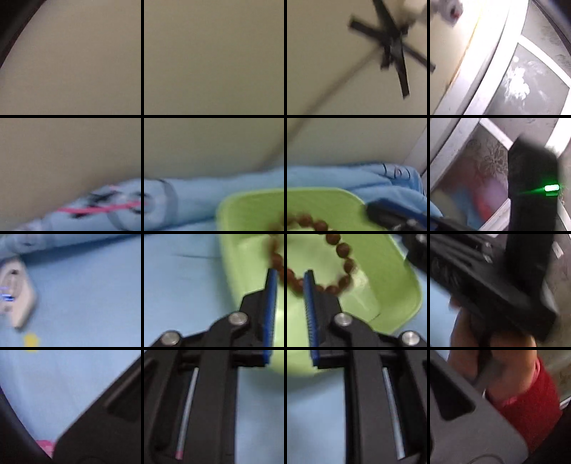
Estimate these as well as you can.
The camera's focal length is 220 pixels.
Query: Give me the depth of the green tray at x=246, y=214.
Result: Approximately 0.225m
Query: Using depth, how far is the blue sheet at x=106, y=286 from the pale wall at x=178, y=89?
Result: Approximately 0.195m
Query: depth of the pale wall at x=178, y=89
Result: Approximately 0.148m
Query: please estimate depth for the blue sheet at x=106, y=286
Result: Approximately 0.154m
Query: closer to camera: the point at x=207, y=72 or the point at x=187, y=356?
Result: The point at x=187, y=356
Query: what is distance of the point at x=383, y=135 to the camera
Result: Approximately 0.352m
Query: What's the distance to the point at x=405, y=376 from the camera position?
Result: Approximately 0.051m
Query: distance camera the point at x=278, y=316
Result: Approximately 0.196m
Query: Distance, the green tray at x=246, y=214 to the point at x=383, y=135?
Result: Approximately 0.296m
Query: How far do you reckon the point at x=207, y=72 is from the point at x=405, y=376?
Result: Approximately 0.235m
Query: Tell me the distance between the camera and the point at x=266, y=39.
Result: Approximately 0.146m
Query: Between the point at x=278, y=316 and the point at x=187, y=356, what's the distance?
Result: Approximately 0.141m
